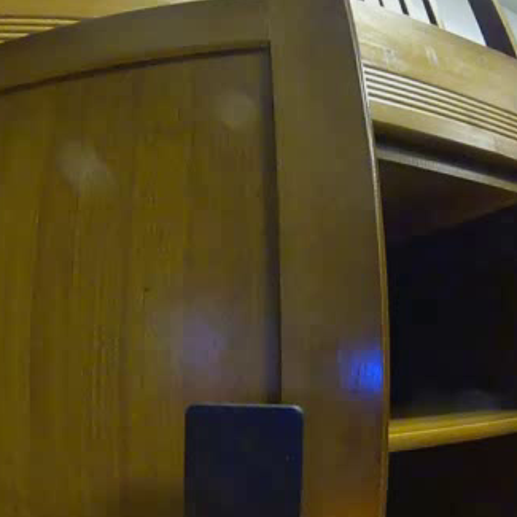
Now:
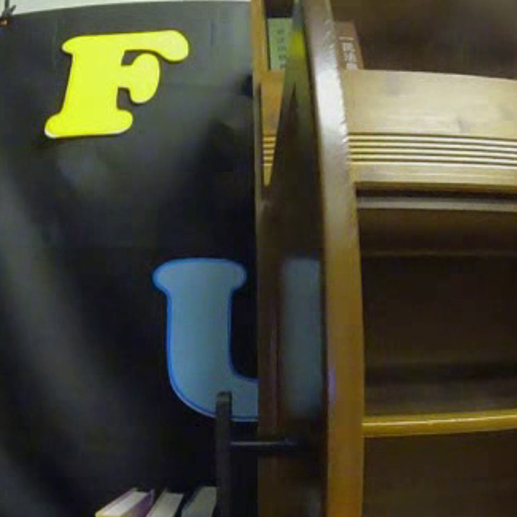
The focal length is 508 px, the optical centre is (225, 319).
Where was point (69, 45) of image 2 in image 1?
out of view
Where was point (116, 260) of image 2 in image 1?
out of view
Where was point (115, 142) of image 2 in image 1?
out of view
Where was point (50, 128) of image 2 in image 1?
out of view
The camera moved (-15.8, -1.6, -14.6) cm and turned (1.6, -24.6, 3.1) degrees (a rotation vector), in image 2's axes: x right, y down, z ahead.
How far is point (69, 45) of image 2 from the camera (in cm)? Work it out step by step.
In image 1: out of view, so can't triangulate
Depth ≈ 96.9 cm
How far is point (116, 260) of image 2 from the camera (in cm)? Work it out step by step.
In image 1: out of view, so can't triangulate
Depth ≈ 88.4 cm
